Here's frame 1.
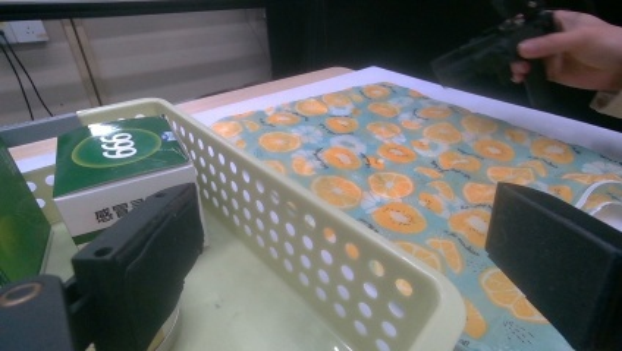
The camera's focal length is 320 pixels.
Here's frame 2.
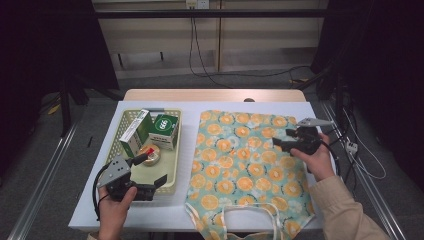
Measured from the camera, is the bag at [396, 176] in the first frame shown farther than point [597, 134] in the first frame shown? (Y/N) N.
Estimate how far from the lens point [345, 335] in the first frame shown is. 18.5 cm.
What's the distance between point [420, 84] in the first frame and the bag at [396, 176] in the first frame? 33.1 cm.
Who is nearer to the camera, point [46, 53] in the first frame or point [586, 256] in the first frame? Point [586, 256] in the first frame.
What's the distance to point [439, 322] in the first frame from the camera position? 11.6 cm.
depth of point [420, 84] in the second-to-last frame 59.7 cm.
